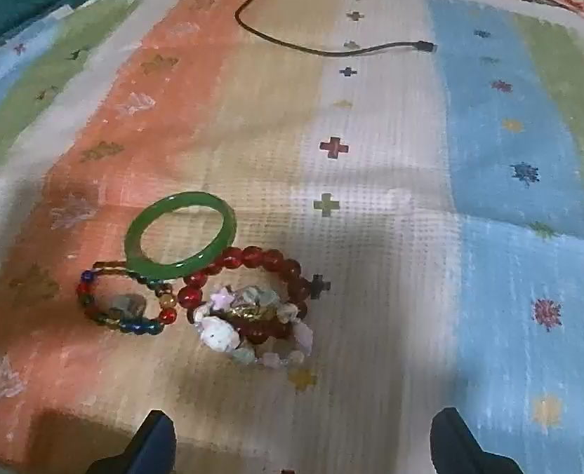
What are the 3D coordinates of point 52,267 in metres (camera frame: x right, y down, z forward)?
(-0.166, 0.015, 0.267)

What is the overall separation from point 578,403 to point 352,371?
132 mm

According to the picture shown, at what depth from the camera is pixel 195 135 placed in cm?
33.2

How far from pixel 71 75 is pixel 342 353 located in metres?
0.428

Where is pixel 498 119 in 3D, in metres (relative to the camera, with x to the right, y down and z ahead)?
(0.168, -0.104, 0.321)

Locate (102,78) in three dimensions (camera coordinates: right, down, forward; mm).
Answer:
(-199, -175, 406)

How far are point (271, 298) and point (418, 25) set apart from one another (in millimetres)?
359

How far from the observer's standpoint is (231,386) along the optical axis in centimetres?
21.4

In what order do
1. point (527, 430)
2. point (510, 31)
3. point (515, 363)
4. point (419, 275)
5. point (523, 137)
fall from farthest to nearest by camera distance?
1. point (510, 31)
2. point (523, 137)
3. point (419, 275)
4. point (515, 363)
5. point (527, 430)

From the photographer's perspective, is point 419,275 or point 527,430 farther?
point 419,275

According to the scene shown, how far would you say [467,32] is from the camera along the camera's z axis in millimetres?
417

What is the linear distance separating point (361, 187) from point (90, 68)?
1.139 feet

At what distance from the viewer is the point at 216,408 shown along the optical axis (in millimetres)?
207

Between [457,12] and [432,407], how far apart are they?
461 millimetres

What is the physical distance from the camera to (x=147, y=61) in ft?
1.353

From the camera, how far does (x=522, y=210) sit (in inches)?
10.32

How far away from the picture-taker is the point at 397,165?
0.957ft

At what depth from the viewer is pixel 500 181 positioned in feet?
0.915

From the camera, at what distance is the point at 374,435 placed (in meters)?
0.190

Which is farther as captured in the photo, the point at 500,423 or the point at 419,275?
the point at 419,275

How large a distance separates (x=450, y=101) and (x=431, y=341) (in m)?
0.218

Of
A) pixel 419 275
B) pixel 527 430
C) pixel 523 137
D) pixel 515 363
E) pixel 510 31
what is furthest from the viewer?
pixel 510 31

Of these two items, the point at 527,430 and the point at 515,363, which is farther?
the point at 515,363
